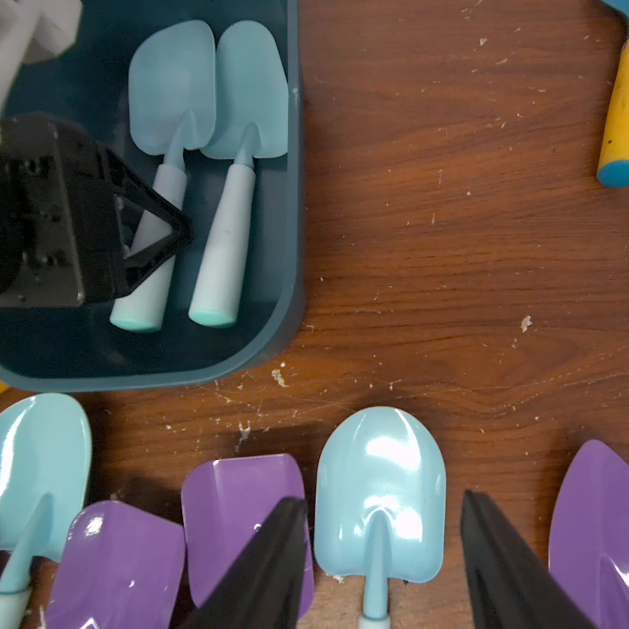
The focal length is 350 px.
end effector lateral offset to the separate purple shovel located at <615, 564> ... Right by 13.3 cm
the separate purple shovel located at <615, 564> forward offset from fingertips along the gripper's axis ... 5.8 cm
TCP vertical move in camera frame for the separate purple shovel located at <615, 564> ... Down
